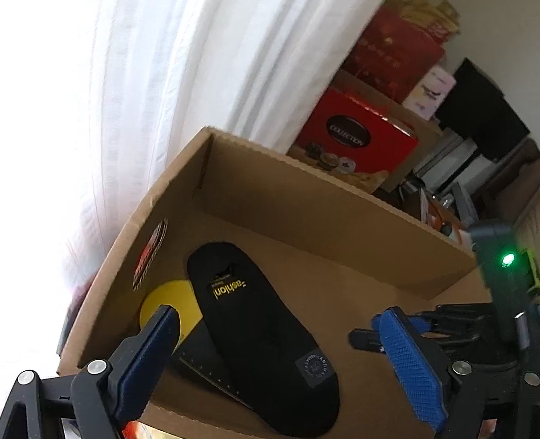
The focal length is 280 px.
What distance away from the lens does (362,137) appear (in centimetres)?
63.5

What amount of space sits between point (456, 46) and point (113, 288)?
1.171m

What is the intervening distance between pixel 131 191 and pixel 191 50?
19.9 centimetres

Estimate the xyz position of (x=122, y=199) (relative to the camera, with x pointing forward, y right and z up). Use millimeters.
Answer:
(340, -198, 28)

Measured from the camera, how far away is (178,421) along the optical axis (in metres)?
0.107

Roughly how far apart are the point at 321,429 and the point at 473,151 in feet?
3.691

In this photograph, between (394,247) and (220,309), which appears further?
(394,247)

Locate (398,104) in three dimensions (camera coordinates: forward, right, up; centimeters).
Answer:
(63.1, 32.9, 30.3)

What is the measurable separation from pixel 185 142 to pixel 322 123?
0.404 m

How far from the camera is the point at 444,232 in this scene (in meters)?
0.794

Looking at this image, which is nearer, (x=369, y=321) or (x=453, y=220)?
(x=369, y=321)

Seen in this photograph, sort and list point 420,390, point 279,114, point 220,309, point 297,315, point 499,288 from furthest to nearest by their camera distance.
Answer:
point 279,114 > point 297,315 > point 220,309 > point 499,288 > point 420,390

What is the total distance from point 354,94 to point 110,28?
57.8cm

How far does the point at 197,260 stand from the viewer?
27.7 cm

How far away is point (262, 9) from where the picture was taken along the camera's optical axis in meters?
0.203

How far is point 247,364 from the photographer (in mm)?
226

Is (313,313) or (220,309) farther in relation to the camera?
(313,313)

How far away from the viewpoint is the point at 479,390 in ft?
0.169

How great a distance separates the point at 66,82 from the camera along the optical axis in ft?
0.504

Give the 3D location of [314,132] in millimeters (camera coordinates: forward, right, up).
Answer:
(660, 108, 213)

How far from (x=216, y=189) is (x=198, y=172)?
3.1 cm

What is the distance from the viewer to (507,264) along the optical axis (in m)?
0.116

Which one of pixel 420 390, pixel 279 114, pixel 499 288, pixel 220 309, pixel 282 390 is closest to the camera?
pixel 420 390
